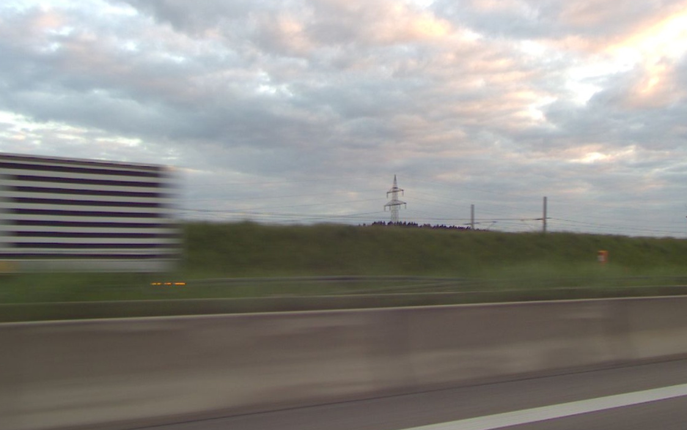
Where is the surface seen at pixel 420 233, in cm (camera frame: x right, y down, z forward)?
(474, 111, 3649)

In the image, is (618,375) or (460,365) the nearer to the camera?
(460,365)

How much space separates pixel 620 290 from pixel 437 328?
461 centimetres

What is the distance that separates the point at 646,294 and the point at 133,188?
13.1 metres

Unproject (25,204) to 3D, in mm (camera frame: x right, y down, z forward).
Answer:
(-7952, -235, 15417)

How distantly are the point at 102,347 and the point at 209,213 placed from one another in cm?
1288

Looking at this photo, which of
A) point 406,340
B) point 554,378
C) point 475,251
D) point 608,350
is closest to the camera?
point 406,340

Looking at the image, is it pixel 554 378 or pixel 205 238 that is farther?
pixel 205 238

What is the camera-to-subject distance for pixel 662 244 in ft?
152

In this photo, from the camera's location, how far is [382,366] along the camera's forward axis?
5.96m

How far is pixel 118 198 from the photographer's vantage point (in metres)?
16.5

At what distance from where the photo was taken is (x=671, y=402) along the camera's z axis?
227 inches

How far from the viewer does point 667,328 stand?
8.16m

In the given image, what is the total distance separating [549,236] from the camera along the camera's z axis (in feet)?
136

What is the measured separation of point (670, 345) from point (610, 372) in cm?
153

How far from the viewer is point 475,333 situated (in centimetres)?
661

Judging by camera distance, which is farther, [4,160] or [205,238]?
[205,238]

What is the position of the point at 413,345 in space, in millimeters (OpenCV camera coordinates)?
(730, 1305, 6187)

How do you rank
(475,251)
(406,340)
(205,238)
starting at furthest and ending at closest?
(475,251)
(205,238)
(406,340)

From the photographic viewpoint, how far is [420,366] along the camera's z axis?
6.12 meters

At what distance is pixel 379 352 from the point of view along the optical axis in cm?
599

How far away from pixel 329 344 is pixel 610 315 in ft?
13.5

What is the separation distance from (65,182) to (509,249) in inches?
1116
